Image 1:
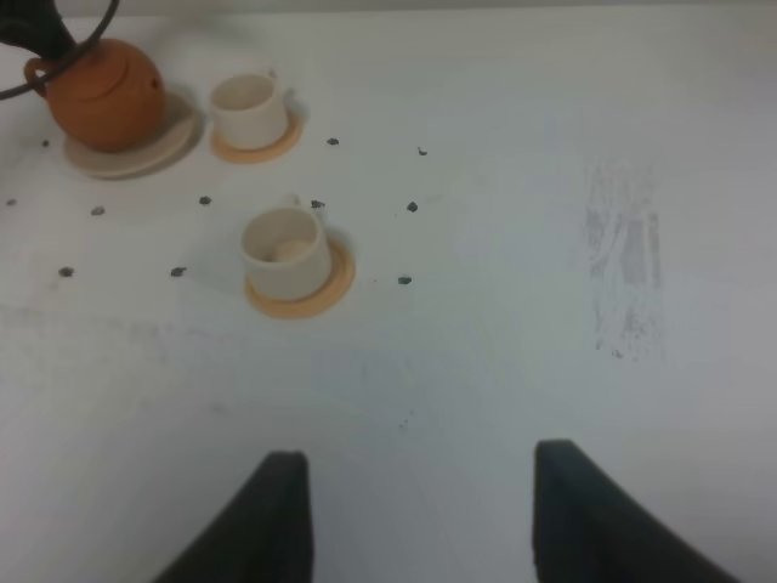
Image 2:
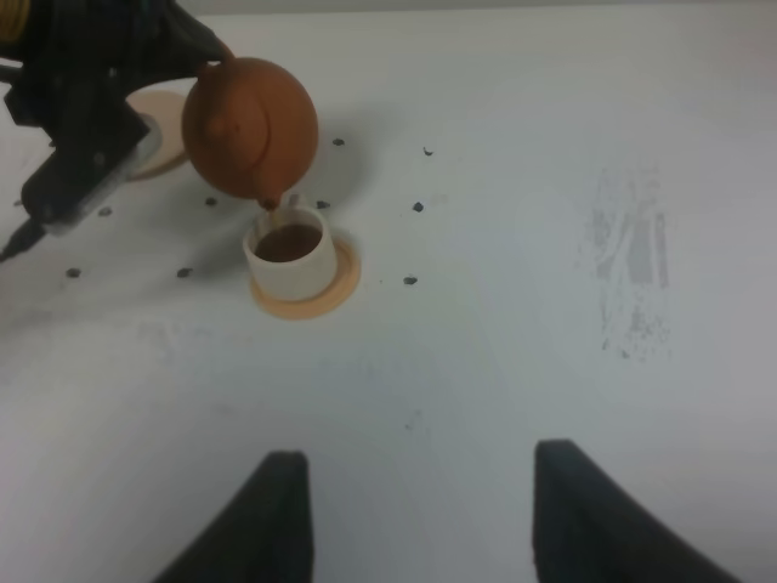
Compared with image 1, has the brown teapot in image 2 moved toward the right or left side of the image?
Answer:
Right.
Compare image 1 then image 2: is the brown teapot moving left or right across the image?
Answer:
Right.
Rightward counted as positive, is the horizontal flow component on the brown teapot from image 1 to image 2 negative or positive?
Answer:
Positive.
